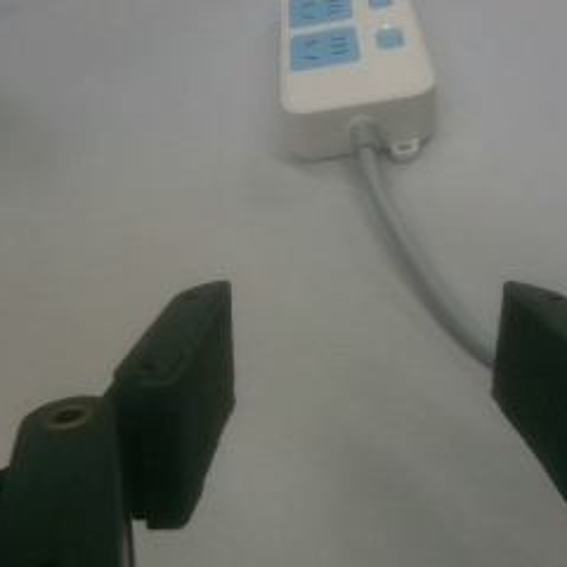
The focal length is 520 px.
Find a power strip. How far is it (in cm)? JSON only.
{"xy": [357, 67], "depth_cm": 24.3}
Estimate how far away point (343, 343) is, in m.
0.191
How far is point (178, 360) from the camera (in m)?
0.073
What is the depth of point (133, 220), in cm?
24.7
